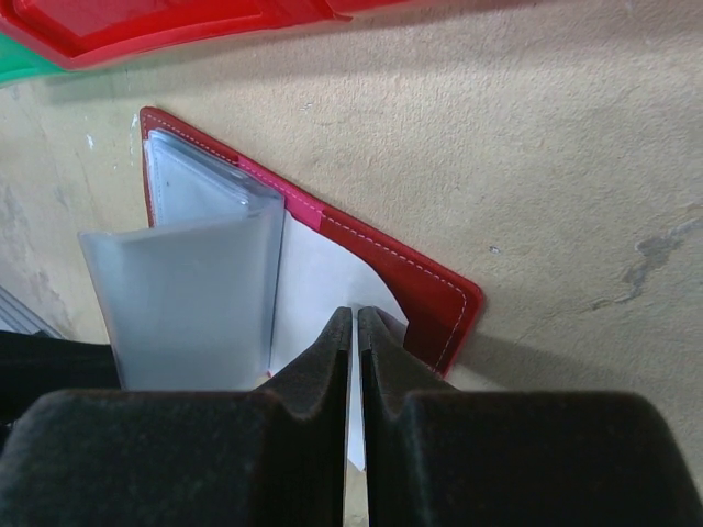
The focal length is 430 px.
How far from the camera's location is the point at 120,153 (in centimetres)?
21.6

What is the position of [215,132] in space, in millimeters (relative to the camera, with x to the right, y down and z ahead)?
(-55, -53, 165)

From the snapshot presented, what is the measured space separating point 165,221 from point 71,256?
199 millimetres

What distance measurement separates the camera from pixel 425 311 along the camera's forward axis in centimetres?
13.5

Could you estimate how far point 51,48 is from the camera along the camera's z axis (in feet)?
0.434

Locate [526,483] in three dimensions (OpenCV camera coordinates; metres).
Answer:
(0.012, 0.015, 0.030)

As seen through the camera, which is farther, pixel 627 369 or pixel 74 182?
pixel 74 182

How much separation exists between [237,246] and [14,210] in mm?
333

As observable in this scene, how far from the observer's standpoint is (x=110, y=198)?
0.801ft

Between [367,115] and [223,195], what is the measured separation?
0.201 ft

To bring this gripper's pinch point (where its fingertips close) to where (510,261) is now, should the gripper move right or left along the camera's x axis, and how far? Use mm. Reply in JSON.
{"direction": "right", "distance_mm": 41}

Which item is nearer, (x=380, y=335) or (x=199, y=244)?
(x=380, y=335)

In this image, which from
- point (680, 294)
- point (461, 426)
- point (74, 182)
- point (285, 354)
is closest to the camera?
point (461, 426)

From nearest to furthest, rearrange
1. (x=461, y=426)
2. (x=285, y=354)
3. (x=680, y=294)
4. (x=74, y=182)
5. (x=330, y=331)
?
(x=461, y=426) < (x=680, y=294) < (x=330, y=331) < (x=285, y=354) < (x=74, y=182)

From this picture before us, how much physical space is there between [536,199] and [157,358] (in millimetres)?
137

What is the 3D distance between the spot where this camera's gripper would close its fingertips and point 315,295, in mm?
21

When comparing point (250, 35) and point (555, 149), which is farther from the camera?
point (250, 35)

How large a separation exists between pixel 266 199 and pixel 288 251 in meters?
0.023

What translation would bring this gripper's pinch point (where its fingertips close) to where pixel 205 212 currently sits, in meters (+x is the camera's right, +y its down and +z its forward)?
(-0.056, -0.037, 0.012)

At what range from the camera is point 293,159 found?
0.146 meters

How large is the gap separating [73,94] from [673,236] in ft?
0.870

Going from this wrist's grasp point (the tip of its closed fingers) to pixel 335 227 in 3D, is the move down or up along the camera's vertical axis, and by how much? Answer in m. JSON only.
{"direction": "up", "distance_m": 0.030}

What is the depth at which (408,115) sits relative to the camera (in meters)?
0.115

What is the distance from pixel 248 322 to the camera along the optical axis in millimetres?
176

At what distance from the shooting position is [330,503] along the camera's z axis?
74 mm

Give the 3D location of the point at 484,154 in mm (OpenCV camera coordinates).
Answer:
(31, -29, 107)

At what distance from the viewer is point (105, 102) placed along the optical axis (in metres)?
0.204
